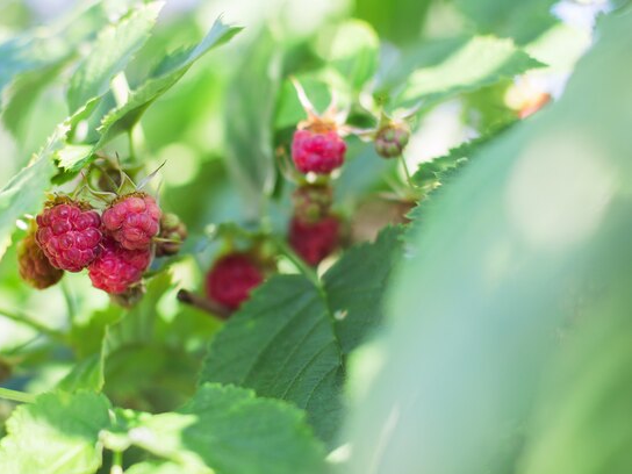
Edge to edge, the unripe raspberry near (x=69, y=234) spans 1.7 cm.
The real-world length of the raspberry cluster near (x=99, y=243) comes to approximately 4.5 cm.
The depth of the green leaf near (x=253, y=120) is 45.0 cm.
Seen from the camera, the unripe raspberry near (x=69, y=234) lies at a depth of 34.0 cm.
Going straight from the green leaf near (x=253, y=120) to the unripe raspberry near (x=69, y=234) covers 12.6 cm.
